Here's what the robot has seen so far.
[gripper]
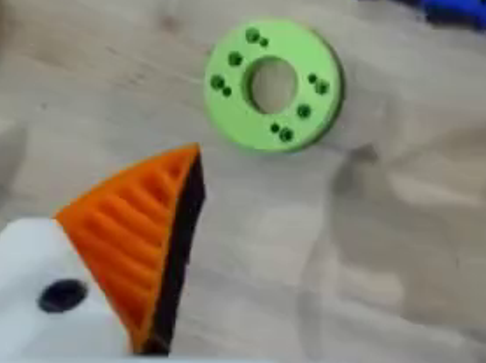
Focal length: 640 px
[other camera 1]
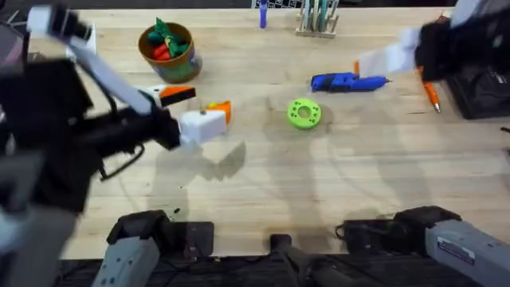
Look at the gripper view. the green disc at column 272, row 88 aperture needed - 8.9 cm
